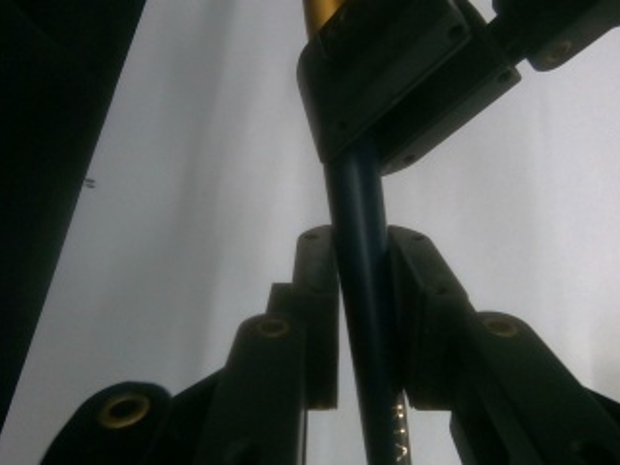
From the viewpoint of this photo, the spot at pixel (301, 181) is 0.168 meters away.
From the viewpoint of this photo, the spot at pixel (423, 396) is 0.078 meters away.
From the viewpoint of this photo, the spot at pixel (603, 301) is 0.250 meters away.
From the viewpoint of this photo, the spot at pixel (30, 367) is 0.115 meters away.
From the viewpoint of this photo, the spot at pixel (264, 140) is 0.165 meters away.
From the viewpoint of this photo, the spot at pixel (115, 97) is 0.142 meters away.
